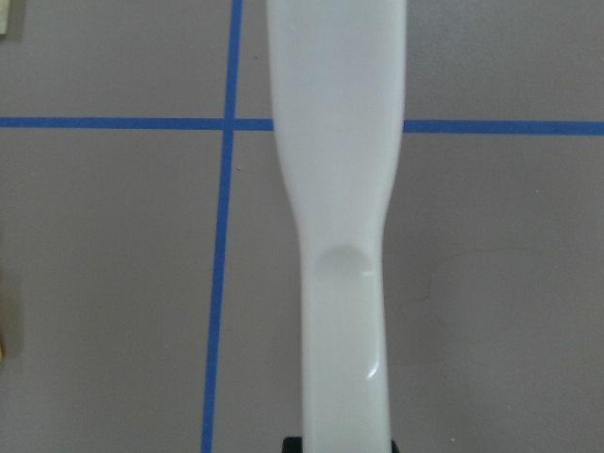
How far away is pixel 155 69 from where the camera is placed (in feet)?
1.297

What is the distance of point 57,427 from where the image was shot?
0.411 metres

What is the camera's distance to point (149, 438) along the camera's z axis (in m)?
0.390

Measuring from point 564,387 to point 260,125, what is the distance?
1.007ft

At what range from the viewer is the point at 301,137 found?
0.132 m

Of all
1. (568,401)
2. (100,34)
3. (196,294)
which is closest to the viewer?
(568,401)

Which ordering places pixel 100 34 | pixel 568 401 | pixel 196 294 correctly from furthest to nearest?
pixel 100 34, pixel 196 294, pixel 568 401

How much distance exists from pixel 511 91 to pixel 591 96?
54 millimetres

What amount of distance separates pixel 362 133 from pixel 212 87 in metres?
0.287

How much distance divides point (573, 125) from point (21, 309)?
19.75 inches

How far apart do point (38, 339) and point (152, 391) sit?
5.01 inches

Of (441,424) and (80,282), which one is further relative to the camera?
(80,282)

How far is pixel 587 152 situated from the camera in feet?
1.037

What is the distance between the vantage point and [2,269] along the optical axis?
0.428 metres

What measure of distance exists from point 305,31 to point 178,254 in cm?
29.0

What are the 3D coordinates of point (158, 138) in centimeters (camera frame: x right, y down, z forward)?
(-12.8, -7.8, 39.3)

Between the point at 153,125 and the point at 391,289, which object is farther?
the point at 153,125

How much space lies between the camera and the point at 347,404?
0.414 ft

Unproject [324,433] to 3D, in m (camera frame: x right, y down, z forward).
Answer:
(0.006, 0.059, 0.126)

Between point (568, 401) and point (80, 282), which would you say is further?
point (80, 282)

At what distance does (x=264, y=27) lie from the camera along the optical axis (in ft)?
1.223

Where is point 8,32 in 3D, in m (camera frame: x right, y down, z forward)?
(-0.290, -0.191, 0.432)

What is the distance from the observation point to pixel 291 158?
0.134 m
